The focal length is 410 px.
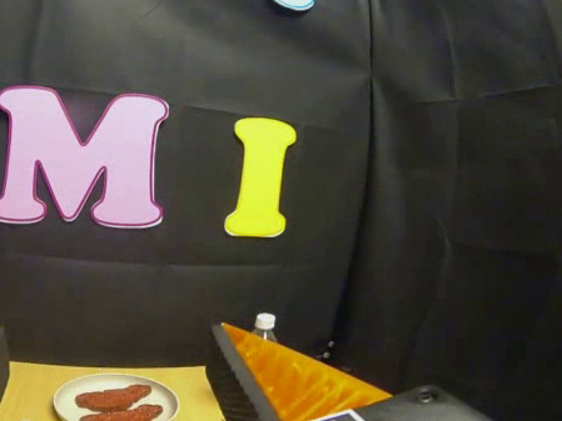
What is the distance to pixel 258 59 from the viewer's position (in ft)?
2.92

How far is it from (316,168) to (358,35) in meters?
0.46

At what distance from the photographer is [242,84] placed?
86.9 centimetres

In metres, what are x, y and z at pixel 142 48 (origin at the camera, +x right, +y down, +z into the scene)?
(-0.264, -0.381, 0.737)

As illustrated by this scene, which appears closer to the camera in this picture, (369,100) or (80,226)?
(80,226)

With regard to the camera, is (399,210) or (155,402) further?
(399,210)

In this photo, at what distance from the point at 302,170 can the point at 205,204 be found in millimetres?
264

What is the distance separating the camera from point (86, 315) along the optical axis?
720mm

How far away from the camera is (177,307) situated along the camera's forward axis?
0.82 metres

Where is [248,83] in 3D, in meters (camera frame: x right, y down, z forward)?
(-0.060, -0.322, 0.877)

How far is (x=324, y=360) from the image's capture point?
1144 millimetres

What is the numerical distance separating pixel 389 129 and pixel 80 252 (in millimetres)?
840

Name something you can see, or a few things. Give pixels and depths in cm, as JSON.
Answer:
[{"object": "plate", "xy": [115, 406], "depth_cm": 54.5}]

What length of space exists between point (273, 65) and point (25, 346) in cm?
89.2

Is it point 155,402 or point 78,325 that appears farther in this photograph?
point 78,325

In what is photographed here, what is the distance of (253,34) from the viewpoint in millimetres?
878

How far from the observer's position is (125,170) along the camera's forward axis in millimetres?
737

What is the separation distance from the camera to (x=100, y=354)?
74.4 centimetres
